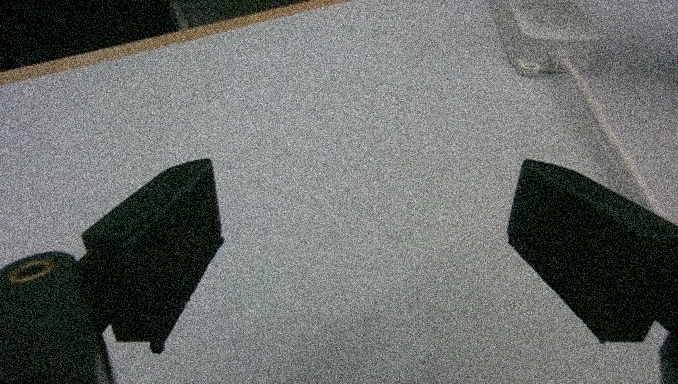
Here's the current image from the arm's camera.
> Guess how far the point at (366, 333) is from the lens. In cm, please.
Approx. 15.9 cm.
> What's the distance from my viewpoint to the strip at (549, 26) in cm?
Approx. 32.6 cm.
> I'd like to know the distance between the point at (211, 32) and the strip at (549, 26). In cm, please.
Approx. 38.0 cm.
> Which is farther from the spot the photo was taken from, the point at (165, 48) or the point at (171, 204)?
The point at (165, 48).
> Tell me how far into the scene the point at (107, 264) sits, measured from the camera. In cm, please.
Approx. 6.0 cm.
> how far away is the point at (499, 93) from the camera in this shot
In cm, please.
Approx. 30.4 cm.
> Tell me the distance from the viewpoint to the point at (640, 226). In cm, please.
Approx. 6.5 cm.
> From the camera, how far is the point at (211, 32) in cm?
Approx. 43.8 cm.
